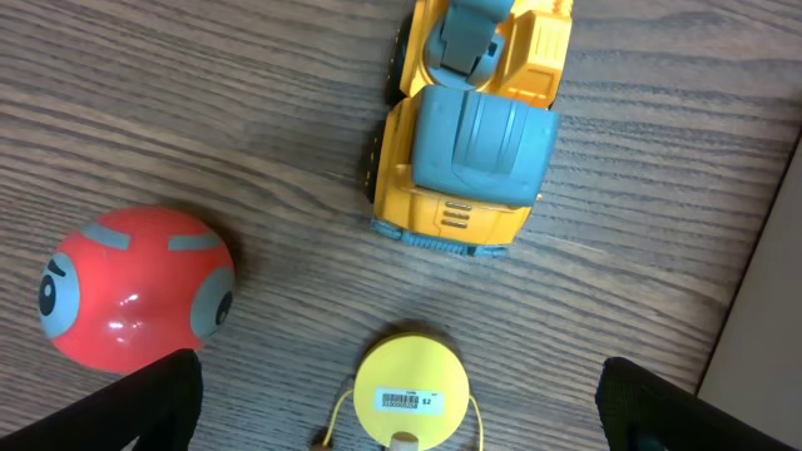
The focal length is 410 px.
fingers to the toy at (138, 286) forward along the gripper's axis:
3.0 centimetres.
the toy at (138, 286) left/right of gripper:
Left.
